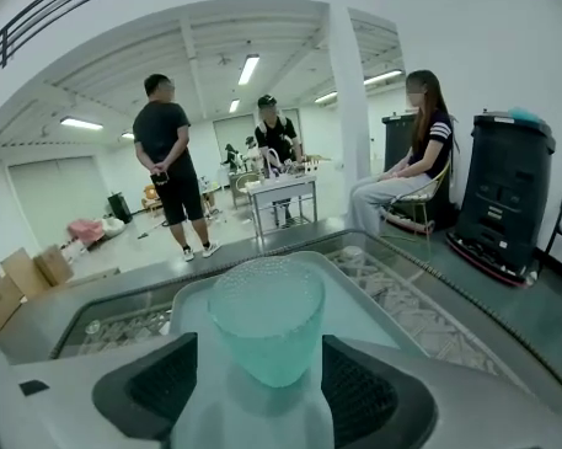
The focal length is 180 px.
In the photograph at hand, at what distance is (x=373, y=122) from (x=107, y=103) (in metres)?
6.863

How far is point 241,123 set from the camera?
5676 millimetres

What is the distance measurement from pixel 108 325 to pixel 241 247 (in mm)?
1562

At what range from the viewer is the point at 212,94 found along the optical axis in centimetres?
393.5

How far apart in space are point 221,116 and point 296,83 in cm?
247.7

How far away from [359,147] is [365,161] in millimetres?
178

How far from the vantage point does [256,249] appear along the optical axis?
1715 mm

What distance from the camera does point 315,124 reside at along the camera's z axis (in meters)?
6.294

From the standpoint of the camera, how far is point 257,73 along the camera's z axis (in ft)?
11.559

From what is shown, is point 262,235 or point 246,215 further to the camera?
point 246,215

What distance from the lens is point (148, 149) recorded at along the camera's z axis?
1.203 m

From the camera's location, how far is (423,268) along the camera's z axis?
259mm

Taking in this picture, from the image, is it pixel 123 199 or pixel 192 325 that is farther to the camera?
pixel 123 199

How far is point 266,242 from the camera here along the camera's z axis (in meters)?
1.808

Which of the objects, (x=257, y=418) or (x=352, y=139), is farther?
(x=352, y=139)

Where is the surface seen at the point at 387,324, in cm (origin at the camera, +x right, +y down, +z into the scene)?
(11.9, 10.4, 17.5)

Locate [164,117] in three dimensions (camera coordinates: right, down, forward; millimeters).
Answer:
(-833, -825, 1141)
